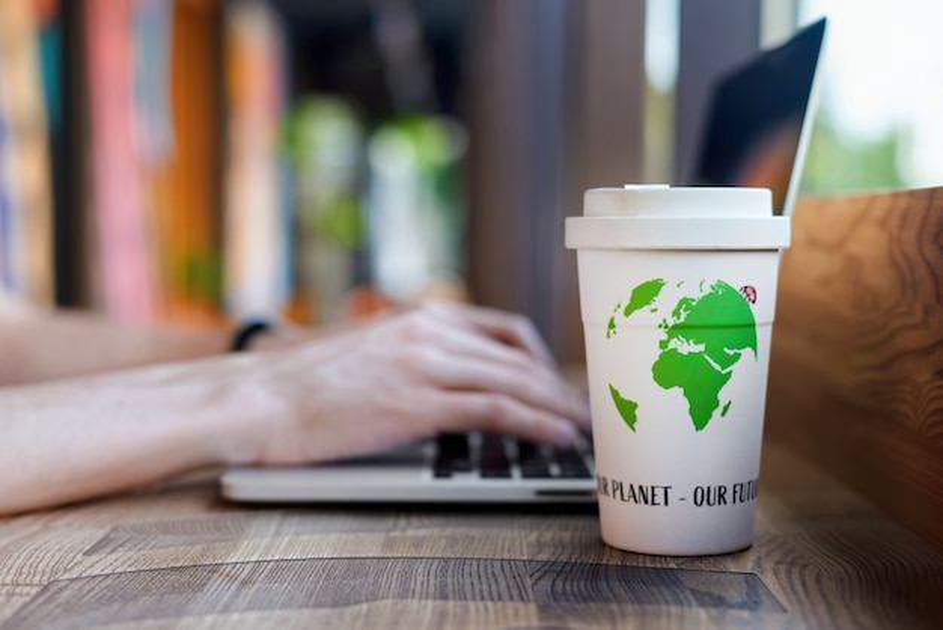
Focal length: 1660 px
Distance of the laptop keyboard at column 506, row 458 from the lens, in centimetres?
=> 81.0 centimetres
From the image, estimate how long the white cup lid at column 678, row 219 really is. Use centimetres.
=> 8.4 centimetres
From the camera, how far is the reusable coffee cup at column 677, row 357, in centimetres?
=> 63.7 centimetres
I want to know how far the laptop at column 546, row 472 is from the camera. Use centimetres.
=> 76.6 centimetres
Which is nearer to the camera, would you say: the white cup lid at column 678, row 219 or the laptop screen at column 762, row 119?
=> the white cup lid
